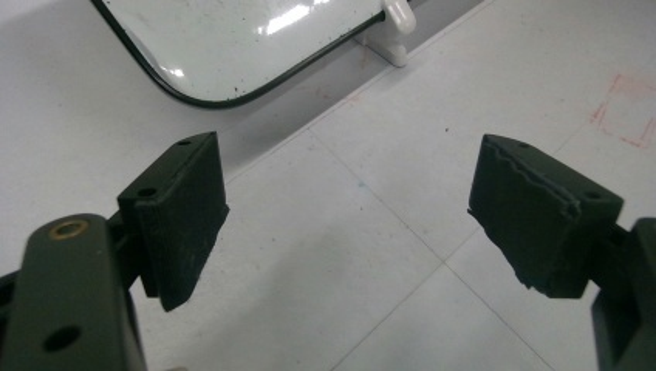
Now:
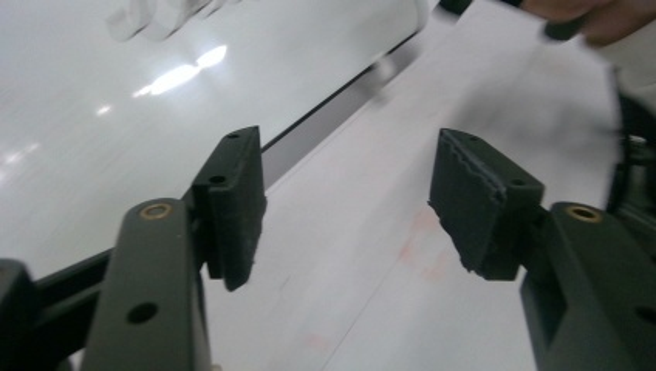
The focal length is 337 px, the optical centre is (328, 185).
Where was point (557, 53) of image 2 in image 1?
out of view
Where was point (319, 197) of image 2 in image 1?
[485, 52]
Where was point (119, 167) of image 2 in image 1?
out of view
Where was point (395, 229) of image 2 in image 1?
[583, 92]
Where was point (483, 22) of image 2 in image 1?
out of view
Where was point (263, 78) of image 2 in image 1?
out of view
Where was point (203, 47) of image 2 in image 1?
out of view
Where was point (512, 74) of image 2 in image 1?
out of view
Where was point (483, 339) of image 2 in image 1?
out of view
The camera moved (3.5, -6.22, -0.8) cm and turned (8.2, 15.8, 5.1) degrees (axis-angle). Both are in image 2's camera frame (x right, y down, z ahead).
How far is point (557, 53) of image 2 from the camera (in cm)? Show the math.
In image 1: out of view, so can't triangulate
Estimated depth ~ 42.7 cm
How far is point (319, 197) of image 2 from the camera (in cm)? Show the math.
In image 1: (485, 52)
Lens distortion: small
Corrected for the turn = (485, 52) rotated by (-8.2, -15.8, -5.1) degrees = (370, 105)
Disparity in y = 105 - 197 = -92 px
Pixels from centre = 105 - 185 = -80 px
Depth = (focal length * move down - pixels from centre * move ahead) / disparity = (337 * (-6.22) - (-80) * (-0.8)) / (-92) = (-2096.14 - 64) / (-92) = -2160.14 / (-92) = 23.5 cm
